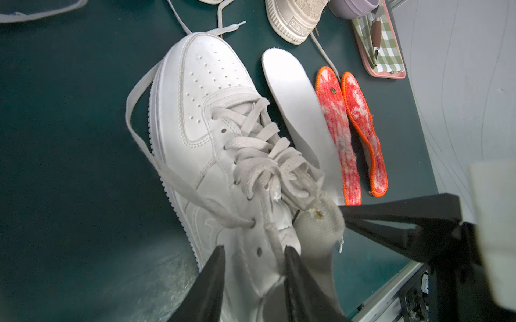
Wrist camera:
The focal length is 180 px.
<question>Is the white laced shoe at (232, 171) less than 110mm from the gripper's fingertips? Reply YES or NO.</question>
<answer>YES</answer>
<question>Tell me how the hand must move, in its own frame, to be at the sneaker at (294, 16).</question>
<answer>right: 52mm, up: 137mm, forward: 235mm</answer>
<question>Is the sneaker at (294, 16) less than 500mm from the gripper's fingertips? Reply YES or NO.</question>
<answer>YES</answer>
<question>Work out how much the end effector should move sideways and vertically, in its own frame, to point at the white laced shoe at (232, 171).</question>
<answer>left: 17mm, up: 21mm</answer>
